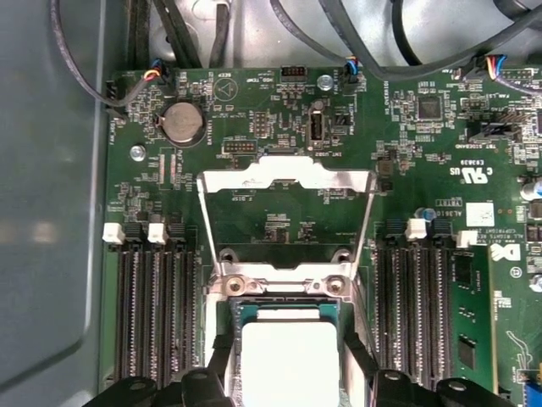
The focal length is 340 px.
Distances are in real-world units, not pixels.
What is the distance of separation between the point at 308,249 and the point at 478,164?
9.4 cm

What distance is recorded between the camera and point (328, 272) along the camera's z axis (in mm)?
156

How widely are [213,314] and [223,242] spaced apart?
34 millimetres

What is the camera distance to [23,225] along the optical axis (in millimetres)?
118

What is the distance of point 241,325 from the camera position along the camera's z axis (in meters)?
0.15

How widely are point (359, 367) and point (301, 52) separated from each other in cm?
15.7

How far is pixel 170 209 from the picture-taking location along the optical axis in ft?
0.55

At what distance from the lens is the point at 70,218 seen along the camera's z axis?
14.5 centimetres

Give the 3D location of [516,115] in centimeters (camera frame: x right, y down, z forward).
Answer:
(12.2, -4.5, 16.4)

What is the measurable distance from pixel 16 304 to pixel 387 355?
0.501 feet

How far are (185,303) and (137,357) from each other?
0.03 metres

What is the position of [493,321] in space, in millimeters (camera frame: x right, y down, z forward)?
(85, 44, 126)

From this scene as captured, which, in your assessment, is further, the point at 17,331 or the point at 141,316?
the point at 141,316

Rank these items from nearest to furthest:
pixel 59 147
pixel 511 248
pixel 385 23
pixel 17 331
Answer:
pixel 17 331
pixel 59 147
pixel 511 248
pixel 385 23

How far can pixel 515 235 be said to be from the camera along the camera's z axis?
6.30 inches

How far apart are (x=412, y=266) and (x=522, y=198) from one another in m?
0.07

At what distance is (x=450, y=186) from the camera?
0.16 meters

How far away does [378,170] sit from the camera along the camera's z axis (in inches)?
6.51

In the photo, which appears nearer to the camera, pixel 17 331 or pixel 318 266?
pixel 17 331

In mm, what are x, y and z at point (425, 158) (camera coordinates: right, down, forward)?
(77, -24, 165)

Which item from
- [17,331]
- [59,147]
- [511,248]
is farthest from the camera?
[511,248]

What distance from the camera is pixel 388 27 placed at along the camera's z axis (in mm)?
182

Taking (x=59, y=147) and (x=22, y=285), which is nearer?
(x=22, y=285)
